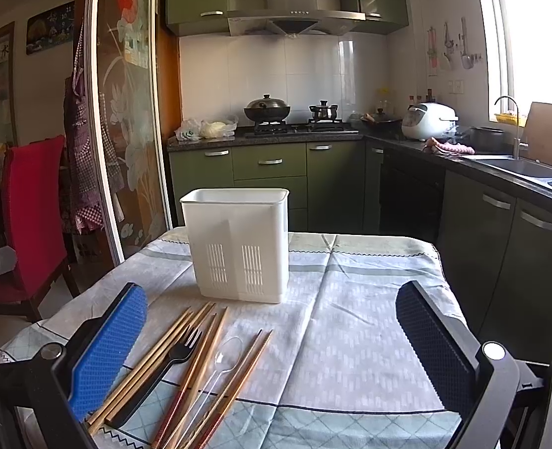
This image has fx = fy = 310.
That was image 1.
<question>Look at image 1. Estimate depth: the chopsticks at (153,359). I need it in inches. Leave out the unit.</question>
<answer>12.9</answer>
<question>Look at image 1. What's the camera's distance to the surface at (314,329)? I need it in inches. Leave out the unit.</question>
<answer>15.0</answer>
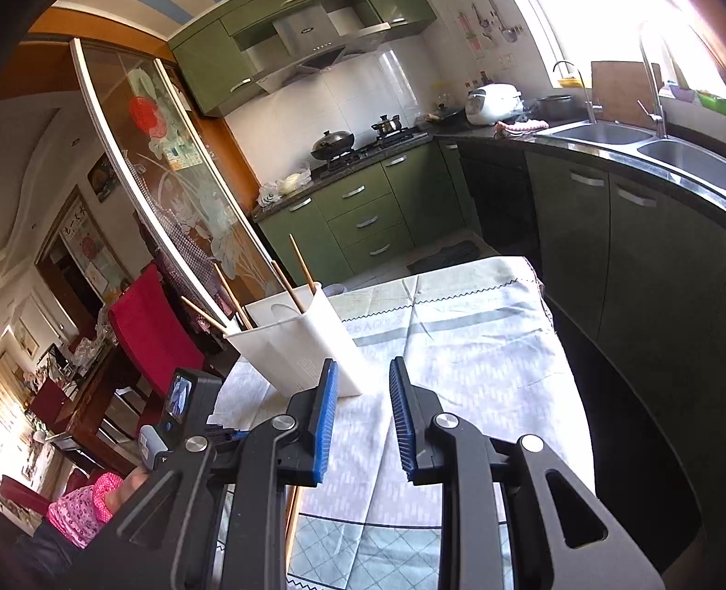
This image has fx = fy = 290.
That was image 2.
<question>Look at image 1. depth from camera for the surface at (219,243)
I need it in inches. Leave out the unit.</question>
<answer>16.3</answer>
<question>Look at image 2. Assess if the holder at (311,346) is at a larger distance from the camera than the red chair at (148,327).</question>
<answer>no</answer>
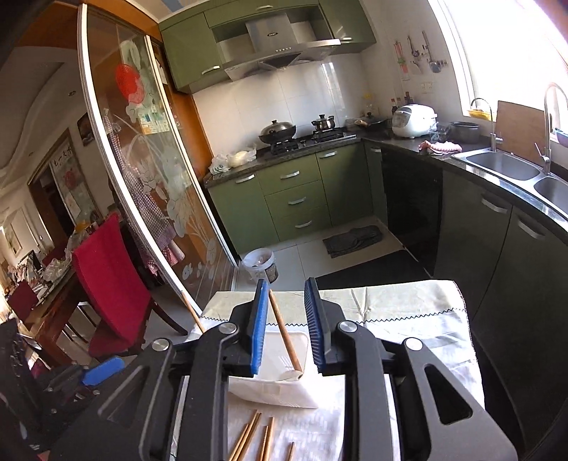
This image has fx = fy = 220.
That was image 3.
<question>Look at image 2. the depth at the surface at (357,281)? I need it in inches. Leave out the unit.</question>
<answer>80.3</answer>
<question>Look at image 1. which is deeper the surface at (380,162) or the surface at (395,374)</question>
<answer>surface at (380,162)</answer>
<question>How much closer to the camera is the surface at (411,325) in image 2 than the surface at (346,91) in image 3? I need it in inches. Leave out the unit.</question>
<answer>51.9</answer>
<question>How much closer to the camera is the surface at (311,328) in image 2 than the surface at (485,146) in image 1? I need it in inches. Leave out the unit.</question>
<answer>36.6</answer>
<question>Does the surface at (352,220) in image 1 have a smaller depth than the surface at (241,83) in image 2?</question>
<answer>no</answer>
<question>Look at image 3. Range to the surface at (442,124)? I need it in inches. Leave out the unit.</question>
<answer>40.1</answer>
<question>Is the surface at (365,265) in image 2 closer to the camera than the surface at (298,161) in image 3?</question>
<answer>no</answer>
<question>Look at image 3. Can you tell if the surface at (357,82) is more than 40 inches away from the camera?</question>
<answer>yes</answer>
